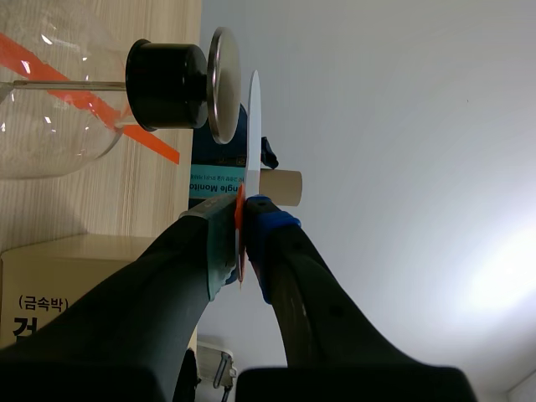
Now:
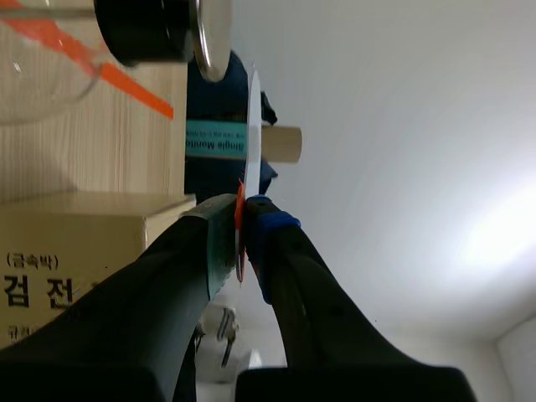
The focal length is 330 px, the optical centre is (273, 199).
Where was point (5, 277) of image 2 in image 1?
[15, 319]
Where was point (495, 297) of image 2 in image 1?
[502, 344]
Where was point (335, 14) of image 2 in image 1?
[333, 67]
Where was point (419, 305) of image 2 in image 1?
[423, 351]
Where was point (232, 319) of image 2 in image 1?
[229, 364]
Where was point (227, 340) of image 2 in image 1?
[224, 388]
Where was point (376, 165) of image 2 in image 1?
[375, 207]
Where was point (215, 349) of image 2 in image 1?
[211, 395]
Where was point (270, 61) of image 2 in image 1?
[272, 108]
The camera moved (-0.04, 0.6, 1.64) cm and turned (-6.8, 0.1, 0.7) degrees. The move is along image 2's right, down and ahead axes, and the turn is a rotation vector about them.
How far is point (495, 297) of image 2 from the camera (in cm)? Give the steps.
In image 1: (502, 344)
Lens distortion: small
With the camera's turn undone = (502, 344) rotated by (6.8, -0.1, -0.7) degrees = (493, 297)
Shift in x = 493 - 495 = -2 px, too small to triangulate
Estimated depth ≈ 194.5 cm
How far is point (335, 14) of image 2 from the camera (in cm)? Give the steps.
In image 1: (333, 67)
Lens distortion: small
With the camera's turn undone = (333, 67) rotated by (6.8, -0.1, -0.7) degrees = (334, 18)
Shift in y = 18 - 14 = 4 px, too small to triangulate
Estimated depth ≈ 98.5 cm
